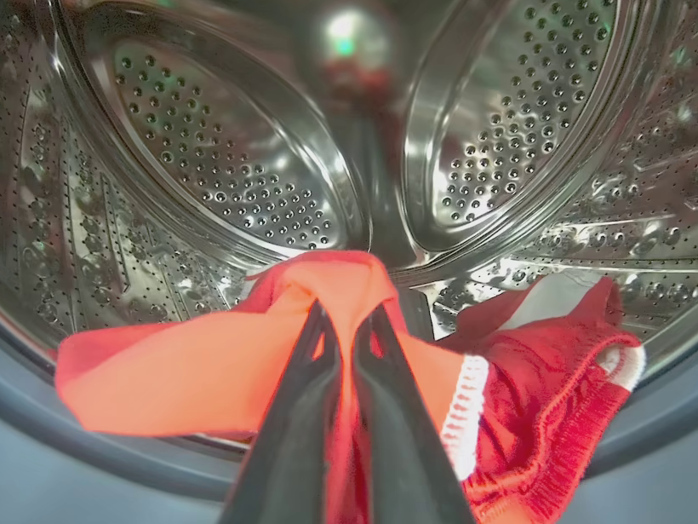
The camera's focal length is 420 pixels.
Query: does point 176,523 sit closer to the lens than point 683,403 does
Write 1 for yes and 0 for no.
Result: 0
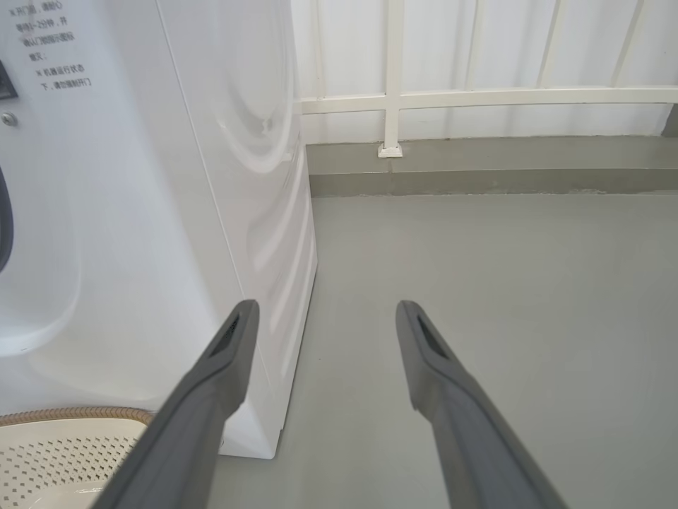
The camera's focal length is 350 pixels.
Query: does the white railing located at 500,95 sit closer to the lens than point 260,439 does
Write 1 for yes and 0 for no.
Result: 0
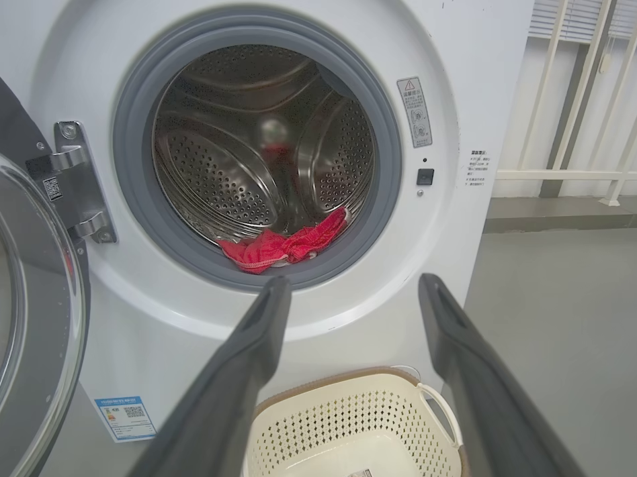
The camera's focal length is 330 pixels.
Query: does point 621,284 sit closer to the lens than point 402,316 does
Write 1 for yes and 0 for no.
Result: 0
